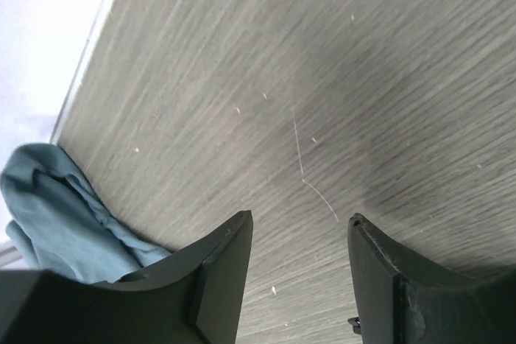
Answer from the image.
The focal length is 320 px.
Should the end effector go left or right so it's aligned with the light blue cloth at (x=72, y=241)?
left
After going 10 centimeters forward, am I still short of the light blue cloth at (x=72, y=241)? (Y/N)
N
